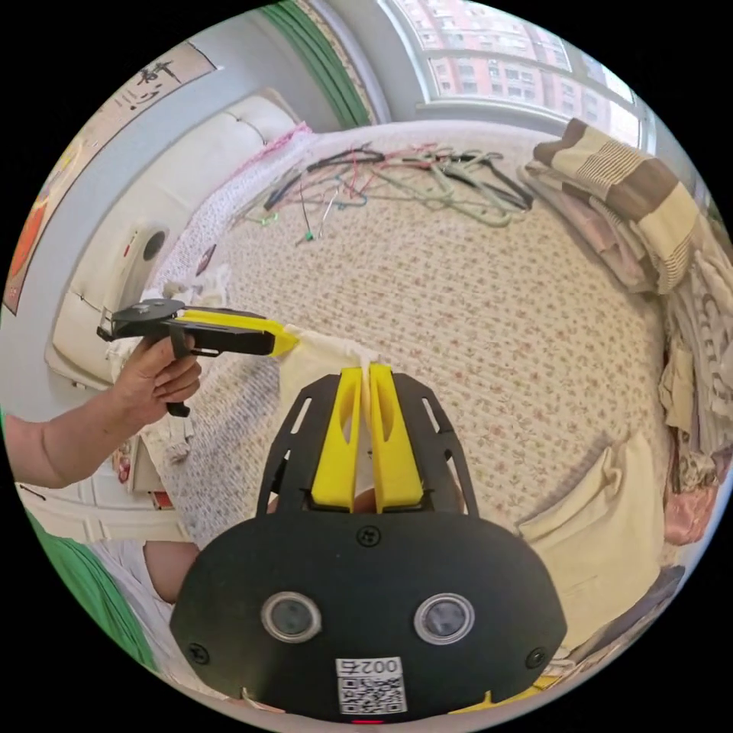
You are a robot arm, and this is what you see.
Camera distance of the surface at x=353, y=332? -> 0.332 metres
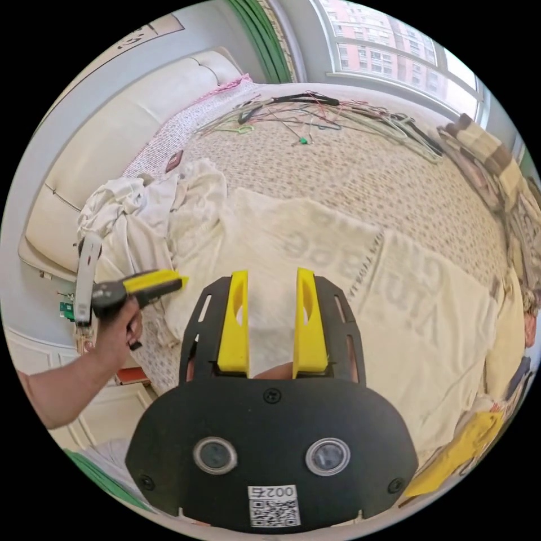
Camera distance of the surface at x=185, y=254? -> 0.322 metres
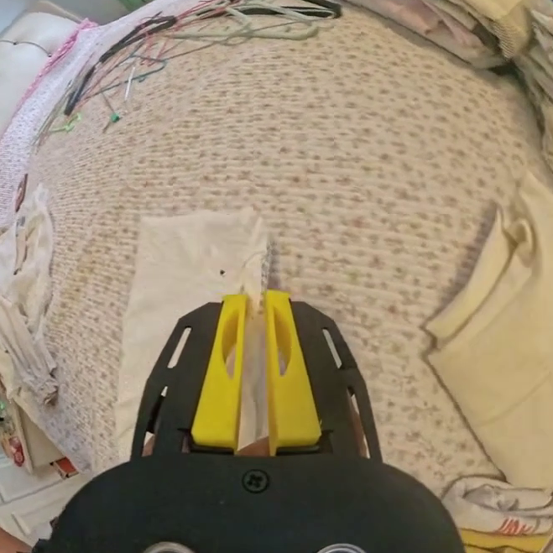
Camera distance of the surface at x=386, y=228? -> 0.217 metres
